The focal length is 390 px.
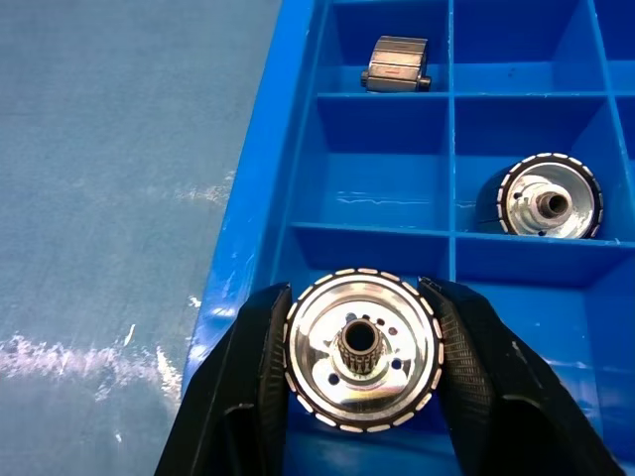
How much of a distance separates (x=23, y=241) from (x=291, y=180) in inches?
6.34

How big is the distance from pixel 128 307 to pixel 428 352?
14.1 cm

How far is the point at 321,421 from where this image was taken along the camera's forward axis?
8.6 centimetres

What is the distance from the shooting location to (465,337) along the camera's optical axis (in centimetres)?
7.7

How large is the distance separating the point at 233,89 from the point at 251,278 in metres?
0.155

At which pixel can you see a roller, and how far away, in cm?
[364,349], 8.7 cm

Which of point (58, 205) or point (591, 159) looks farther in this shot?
point (58, 205)

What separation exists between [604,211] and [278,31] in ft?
0.441

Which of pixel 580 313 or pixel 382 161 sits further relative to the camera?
pixel 382 161

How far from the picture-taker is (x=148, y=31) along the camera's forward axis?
26.0 centimetres

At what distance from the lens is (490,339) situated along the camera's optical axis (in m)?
0.073

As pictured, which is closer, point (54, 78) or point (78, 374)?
point (78, 374)

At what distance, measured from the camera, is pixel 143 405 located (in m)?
0.153

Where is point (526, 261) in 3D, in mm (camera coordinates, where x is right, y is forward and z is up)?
(70, 130, -7)

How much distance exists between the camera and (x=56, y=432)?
6.04 inches

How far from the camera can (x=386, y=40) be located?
16.8cm

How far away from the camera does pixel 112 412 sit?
0.154 m

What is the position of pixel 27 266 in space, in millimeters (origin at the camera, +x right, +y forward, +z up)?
(-146, 191, -12)
